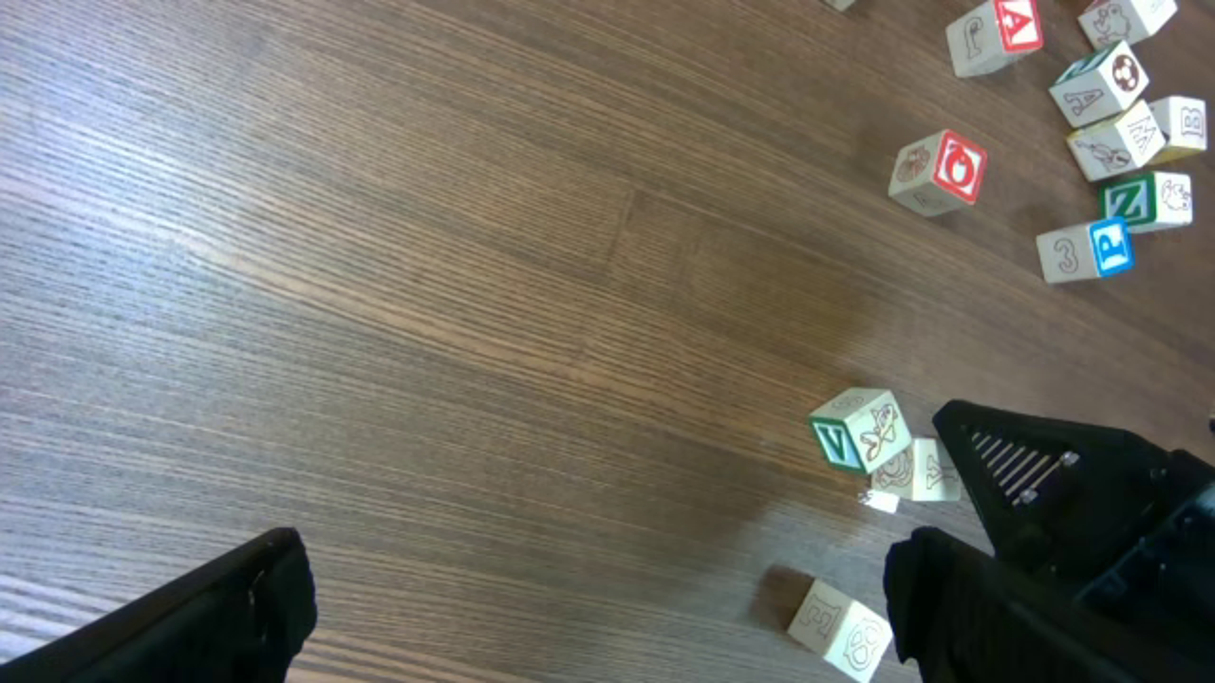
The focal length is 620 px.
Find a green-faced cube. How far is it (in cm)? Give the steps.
Location: (1149, 198)
Edge pixels: (1145, 173), (1149, 230)
Apparent size = sqrt((1149 - 1145)**2 + (230 - 173)**2) = 57 px
Real size ~ 3.3 cm
Depth = focal length * real size / apparent size = 620 * 3.3 / 57 = 35.9 cm
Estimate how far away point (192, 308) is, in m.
0.23
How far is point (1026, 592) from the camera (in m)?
0.07
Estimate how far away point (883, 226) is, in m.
0.33
